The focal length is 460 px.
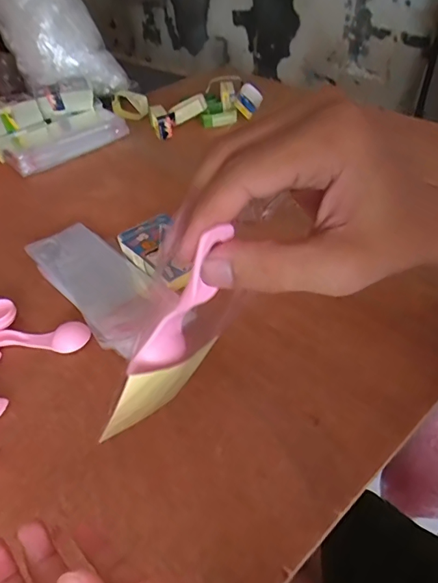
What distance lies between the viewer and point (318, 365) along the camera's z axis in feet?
1.368

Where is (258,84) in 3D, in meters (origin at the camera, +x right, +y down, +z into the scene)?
(0.081, -0.418, 0.928)

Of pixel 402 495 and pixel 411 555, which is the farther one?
pixel 402 495

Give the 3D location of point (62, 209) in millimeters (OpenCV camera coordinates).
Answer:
(-229, -120, 671)

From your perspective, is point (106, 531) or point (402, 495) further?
point (402, 495)

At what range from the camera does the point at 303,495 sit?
0.326 meters

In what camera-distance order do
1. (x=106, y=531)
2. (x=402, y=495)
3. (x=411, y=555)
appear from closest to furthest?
(x=106, y=531)
(x=411, y=555)
(x=402, y=495)

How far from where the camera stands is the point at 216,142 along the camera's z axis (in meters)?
0.835

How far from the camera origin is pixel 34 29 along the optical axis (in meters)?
0.830

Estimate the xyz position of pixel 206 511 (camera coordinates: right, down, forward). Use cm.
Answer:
(-0.9, 15.6, 32.5)

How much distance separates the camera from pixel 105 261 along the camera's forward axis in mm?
539

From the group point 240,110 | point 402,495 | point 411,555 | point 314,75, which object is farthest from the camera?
point 314,75

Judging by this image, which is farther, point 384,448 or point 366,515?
point 366,515

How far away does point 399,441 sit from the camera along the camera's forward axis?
340 mm

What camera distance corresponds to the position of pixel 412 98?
50.34 inches

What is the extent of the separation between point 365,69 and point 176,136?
0.782 meters

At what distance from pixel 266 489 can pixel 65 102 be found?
0.770m

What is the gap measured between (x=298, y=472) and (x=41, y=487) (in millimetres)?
194

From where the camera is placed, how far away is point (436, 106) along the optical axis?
1134 mm

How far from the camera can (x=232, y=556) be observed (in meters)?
0.301

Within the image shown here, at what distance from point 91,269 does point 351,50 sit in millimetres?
1178

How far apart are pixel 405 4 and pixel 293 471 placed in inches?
49.28

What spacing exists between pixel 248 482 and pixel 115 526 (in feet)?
0.324
